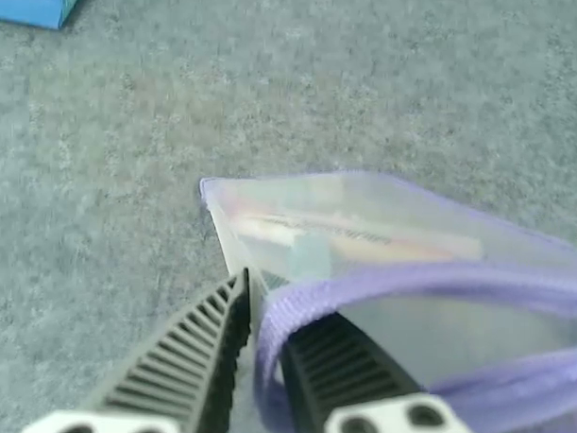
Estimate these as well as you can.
What is the distance between the camera and the spot at (363, 194) in metres? Number only. -> 0.283
Range to the pouch at (362, 241) in metres? Number only. -> 0.256
camera distance: the spot at (291, 367) less than the spot at (243, 109)? Answer yes or no. -> yes
